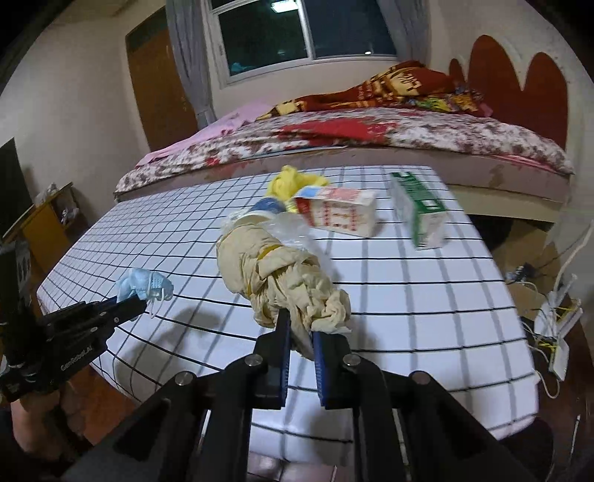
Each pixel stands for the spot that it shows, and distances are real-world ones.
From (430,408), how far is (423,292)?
0.573 feet

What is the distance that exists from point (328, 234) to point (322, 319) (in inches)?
8.71

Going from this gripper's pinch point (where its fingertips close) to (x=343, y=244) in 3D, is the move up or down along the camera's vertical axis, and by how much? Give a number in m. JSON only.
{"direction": "up", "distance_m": 0.050}

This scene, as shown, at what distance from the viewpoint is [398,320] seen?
0.605ft

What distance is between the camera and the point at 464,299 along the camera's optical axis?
0.588ft

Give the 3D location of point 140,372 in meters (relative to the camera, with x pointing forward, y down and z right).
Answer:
(0.178, 0.127, -0.172)

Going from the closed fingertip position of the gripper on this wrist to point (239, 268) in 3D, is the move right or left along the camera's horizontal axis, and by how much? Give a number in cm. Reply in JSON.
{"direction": "left", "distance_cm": 3.7}

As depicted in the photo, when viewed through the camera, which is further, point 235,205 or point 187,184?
point 187,184

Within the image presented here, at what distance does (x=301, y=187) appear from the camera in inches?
14.10

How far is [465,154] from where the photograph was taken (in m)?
0.445

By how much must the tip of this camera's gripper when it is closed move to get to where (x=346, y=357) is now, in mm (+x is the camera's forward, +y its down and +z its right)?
(-53, 1, 16)

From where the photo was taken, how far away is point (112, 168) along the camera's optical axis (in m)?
1.774

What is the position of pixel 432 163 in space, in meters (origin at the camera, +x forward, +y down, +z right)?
(0.491, -0.243, 0.352)

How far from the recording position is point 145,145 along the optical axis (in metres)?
2.062

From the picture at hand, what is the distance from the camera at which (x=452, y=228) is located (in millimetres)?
264

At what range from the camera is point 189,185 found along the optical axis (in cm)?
68.4

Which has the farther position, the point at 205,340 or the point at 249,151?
the point at 249,151

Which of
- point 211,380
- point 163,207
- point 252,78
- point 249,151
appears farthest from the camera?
point 252,78

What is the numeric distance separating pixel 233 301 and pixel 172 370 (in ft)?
0.339

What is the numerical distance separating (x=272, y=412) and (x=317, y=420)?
0.035 meters

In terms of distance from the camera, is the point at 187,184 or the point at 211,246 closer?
the point at 211,246

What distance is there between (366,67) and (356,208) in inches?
75.12

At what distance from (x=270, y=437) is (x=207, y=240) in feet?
1.016

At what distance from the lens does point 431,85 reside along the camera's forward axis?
2.737ft

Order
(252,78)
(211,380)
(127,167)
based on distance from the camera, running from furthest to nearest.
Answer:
(127,167) > (252,78) > (211,380)

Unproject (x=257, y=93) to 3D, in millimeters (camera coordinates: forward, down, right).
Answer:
(1637, -1451, -367)

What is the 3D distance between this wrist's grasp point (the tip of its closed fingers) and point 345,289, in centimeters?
10.8
